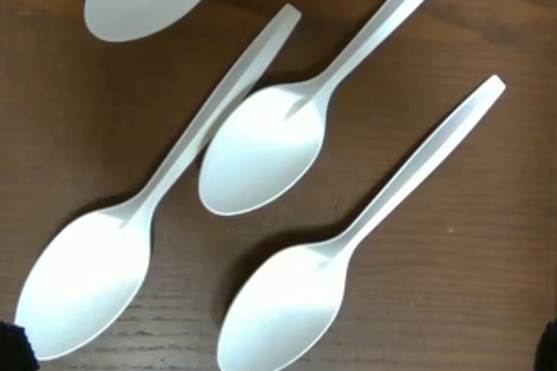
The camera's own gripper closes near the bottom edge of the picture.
(1) hand lined up w/ the spoon located at [263, 152] to within 3 centimeters?
Solution: yes
(2) Give the distance from the end effector fingertips to the thin white utensil handle located at [434, 151].
Solution: 15.7 centimeters
(3) How far must you still advance to be level with the spoon located at [263, 152]?
Solution: 12.1 centimeters
